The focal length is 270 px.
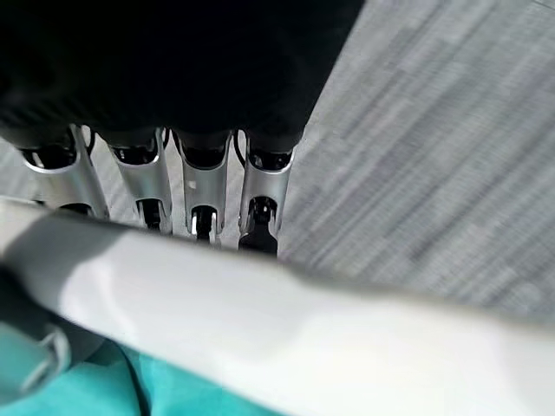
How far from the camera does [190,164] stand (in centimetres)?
11.9

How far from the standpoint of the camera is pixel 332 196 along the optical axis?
711 mm

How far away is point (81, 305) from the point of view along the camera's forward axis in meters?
0.069

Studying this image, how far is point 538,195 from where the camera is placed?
478 millimetres

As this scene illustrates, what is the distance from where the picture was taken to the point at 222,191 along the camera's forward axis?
14.2cm

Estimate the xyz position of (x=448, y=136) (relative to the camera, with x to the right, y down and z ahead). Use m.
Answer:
(0.373, -0.171, 0.556)

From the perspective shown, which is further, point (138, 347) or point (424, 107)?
point (424, 107)

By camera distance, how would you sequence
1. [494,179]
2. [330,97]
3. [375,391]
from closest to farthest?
[375,391]
[494,179]
[330,97]

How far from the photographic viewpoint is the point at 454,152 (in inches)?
21.71

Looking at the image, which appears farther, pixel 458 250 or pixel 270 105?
pixel 458 250

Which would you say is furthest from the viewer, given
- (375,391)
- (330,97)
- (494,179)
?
(330,97)

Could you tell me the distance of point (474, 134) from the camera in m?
0.530

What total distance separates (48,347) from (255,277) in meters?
0.056

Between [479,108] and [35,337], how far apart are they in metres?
0.700

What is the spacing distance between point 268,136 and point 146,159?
0.062 metres

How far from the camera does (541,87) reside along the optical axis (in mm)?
470

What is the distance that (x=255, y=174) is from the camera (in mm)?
111

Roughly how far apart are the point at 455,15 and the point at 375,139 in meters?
0.273

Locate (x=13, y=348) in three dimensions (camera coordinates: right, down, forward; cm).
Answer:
(-6.1, 3.1, 6.7)

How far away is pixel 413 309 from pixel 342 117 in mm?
712

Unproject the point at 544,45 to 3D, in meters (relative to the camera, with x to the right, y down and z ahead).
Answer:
(0.490, -0.307, 0.464)

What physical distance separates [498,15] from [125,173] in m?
0.727

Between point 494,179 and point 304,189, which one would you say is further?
point 304,189
